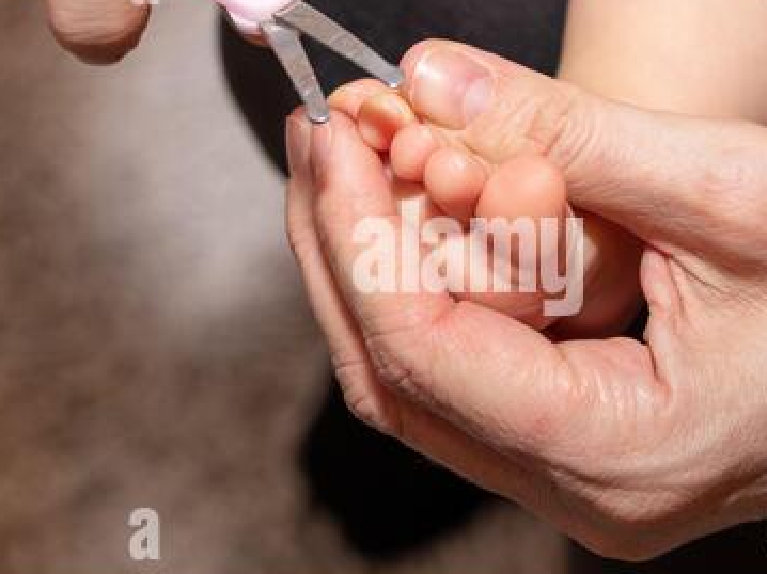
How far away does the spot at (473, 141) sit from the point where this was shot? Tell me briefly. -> Around 33.8 cm.
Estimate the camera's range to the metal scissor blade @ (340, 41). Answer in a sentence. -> The camera is 32.8 cm from the metal scissor blade @ (340, 41).
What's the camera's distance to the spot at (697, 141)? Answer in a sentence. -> That's 32.9 cm.
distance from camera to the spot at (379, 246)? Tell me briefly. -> Looks like 34.1 cm.
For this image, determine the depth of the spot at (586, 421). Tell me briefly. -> 33.3 cm, roughly.
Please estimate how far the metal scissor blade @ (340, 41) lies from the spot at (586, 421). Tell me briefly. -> Looks like 8.2 cm.
